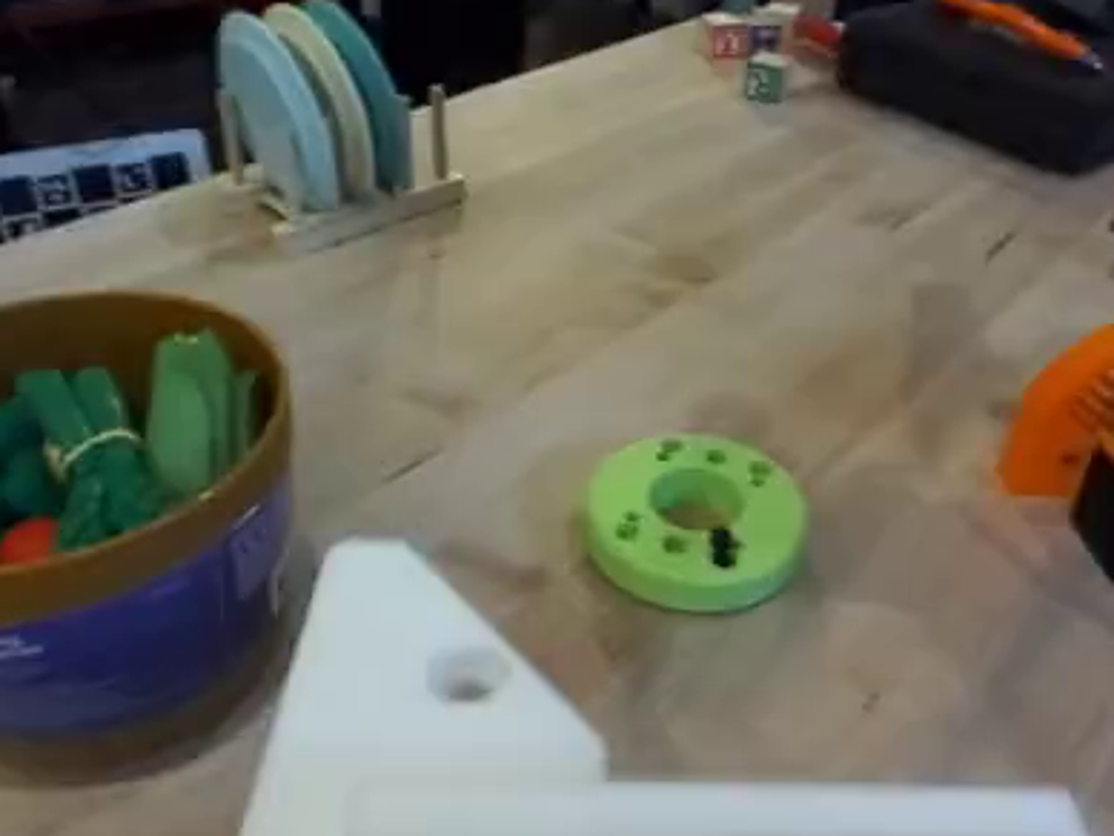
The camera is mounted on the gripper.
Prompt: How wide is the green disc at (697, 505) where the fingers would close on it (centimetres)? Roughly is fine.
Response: About 9 cm across.

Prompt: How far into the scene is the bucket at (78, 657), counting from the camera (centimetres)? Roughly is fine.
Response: Roughly 28 cm from the viewpoint.

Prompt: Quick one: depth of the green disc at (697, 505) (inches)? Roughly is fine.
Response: About 17 in from the camera.

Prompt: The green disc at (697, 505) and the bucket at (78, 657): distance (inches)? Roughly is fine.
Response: Close to 9 in.

